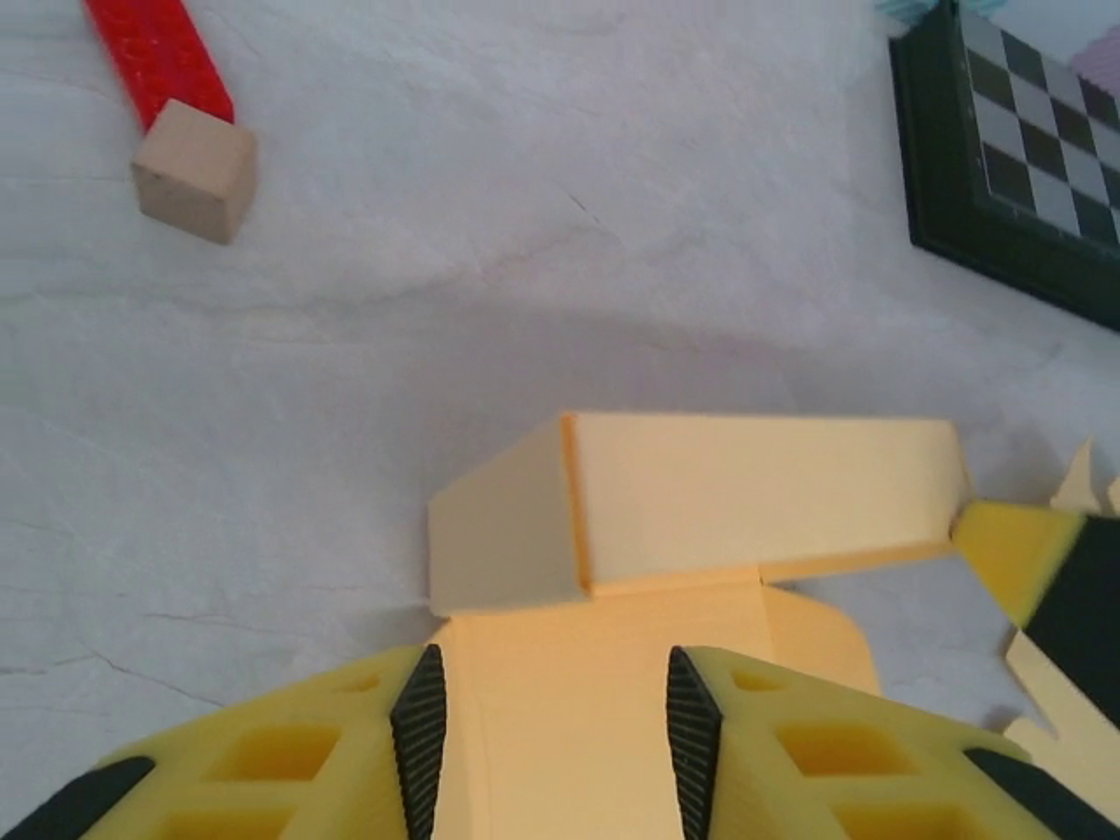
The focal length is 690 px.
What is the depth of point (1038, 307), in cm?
45.4
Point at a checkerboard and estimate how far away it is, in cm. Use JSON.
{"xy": [1033, 175], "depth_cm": 42.3}
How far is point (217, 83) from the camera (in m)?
0.248
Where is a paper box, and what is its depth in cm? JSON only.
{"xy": [753, 473], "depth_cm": 18.0}
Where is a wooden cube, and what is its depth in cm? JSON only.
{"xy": [196, 170], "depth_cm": 22.5}
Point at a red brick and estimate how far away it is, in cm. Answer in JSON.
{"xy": [158, 53], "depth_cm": 24.2}
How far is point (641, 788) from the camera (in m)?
0.248
